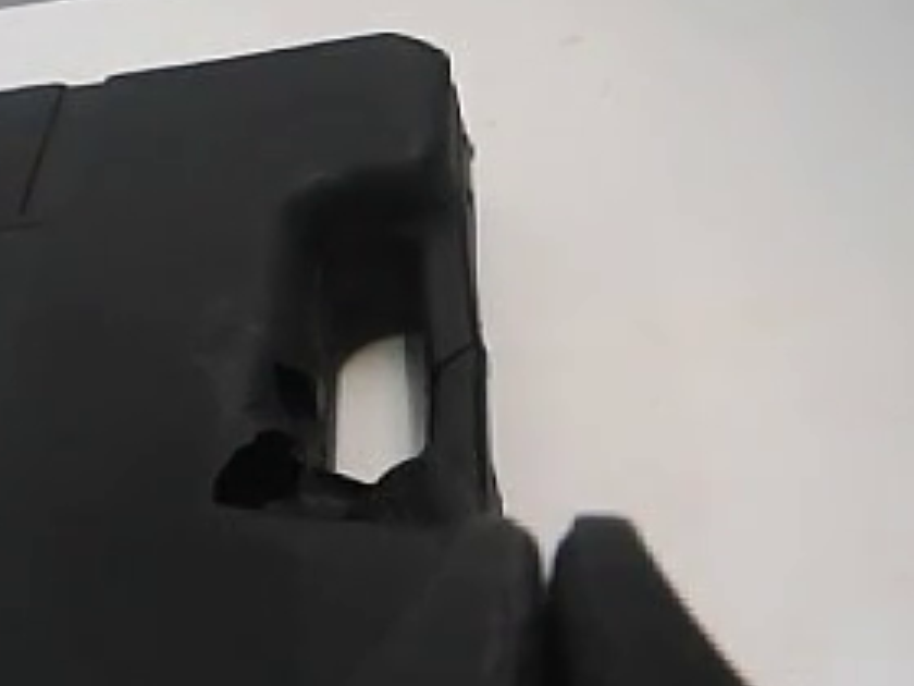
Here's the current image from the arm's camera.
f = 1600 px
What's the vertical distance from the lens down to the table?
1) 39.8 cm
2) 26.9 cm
2)
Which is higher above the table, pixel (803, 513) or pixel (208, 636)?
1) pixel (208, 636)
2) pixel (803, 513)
1)
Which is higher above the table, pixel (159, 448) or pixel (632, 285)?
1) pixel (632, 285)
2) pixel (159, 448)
2)
